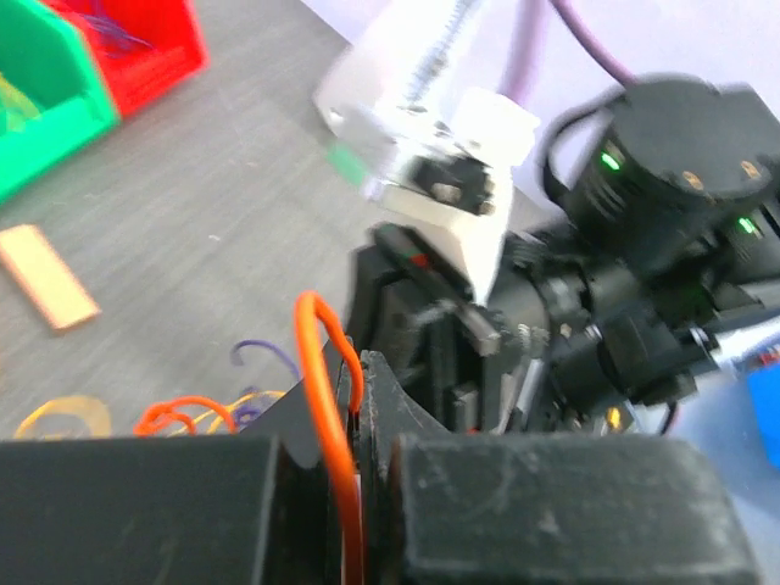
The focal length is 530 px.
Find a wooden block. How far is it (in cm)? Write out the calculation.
Position in the image: (20, 246)
Opposite edges: (7, 230), (80, 323)
Span in pixels = √((80 − 7)² + (323 − 230)²) = 118 px
True span ≈ 7.7 cm
Depth = focal length × true span / span in pixels = 530 × 7.7 / 118 = 34.6 cm
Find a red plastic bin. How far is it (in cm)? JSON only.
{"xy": [141, 70], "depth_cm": 40.9}
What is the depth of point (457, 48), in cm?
48.7
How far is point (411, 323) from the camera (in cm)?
19.3
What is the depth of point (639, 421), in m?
0.54
